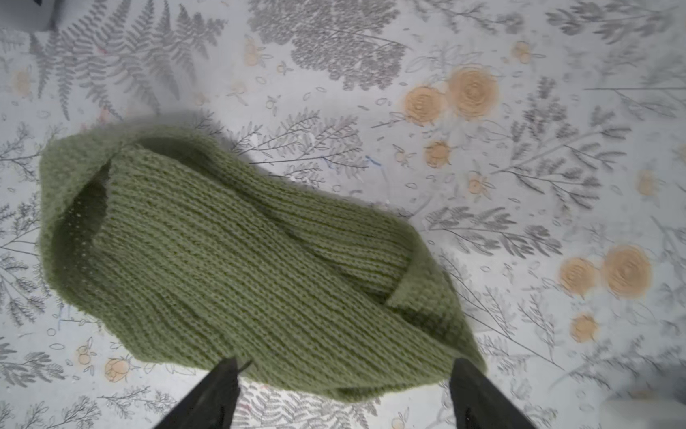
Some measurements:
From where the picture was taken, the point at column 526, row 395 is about 21.0 cm away.
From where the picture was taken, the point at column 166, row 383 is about 21.0 cm away.
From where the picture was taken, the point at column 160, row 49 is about 22.1 cm away.
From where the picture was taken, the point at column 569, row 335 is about 21.2 cm away.
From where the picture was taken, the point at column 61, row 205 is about 16.8 cm away.
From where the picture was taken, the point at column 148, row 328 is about 19.7 cm away.
